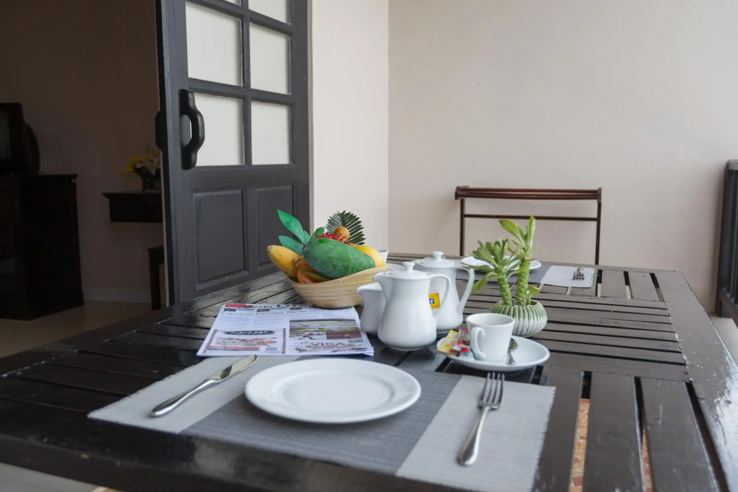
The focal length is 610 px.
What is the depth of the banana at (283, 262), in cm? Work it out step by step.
Edges: (266, 248), (297, 269)
True span ≈ 7.7 cm
Span in pixels = √((297 - 266)² + (269 - 248)²) = 37 px
Distance = focal length × true span / span in pixels = 610 × 7.7 / 37 = 126.9 cm
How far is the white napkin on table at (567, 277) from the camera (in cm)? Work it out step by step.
Edges: (543, 275), (593, 278)
True span ≈ 12.8 cm
Span in pixels = √((593 - 543)² + (278 - 275)²) = 50 px
Distance = focal length × true span / span in pixels = 610 × 12.8 / 50 = 156.2 cm
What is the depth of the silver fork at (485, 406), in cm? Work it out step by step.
Edges: (500, 372), (466, 466)
True span ≈ 11.2 cm
Span in pixels = √((500 - 466)² + (466 - 372)²) = 100 px
Distance = focal length × true span / span in pixels = 610 × 11.2 / 100 = 68.3 cm
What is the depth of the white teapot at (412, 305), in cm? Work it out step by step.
Edges: (411, 261), (411, 350)
True span ≈ 13.6 cm
Span in pixels = 350 - 261 = 89 px
Distance = focal length × true span / span in pixels = 610 × 13.6 / 89 = 93.2 cm
